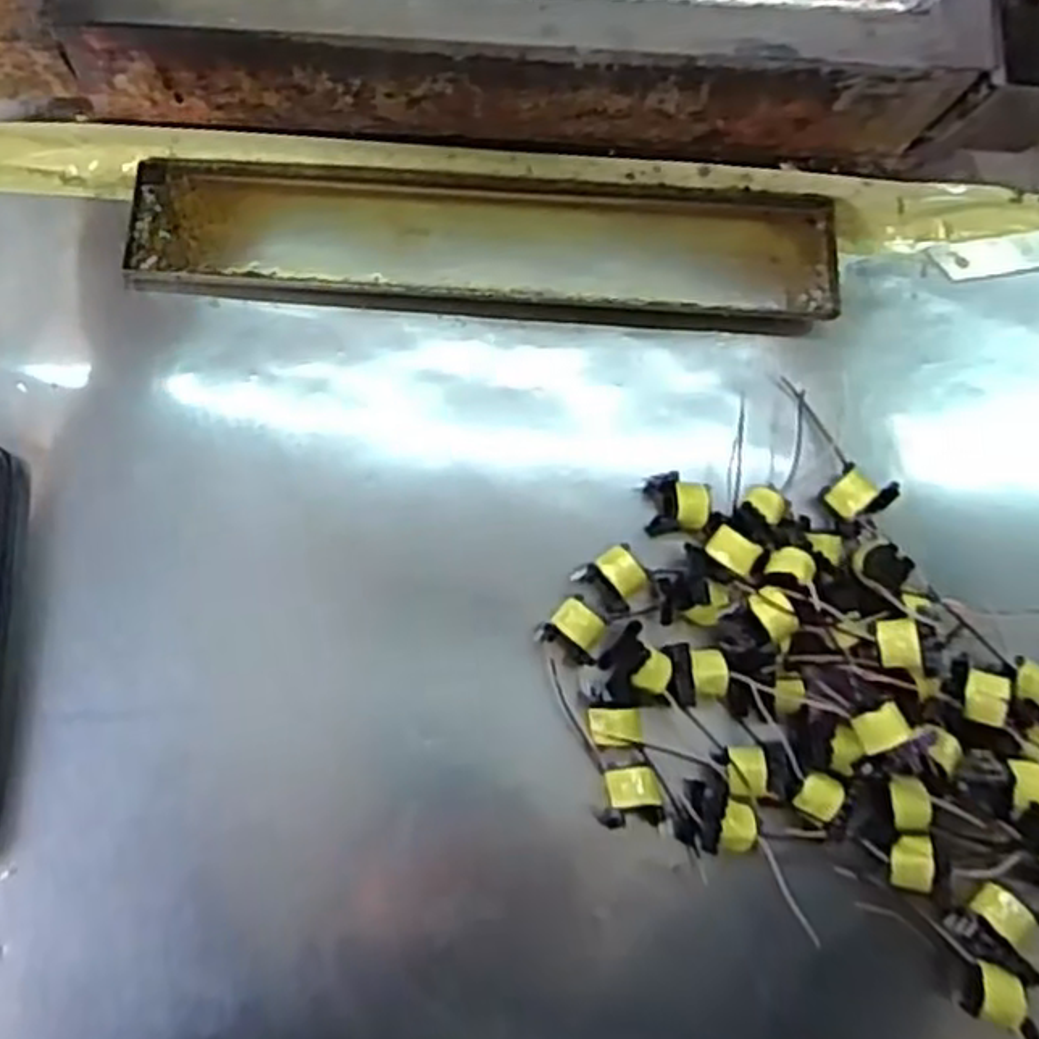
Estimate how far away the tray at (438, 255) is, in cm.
44.0
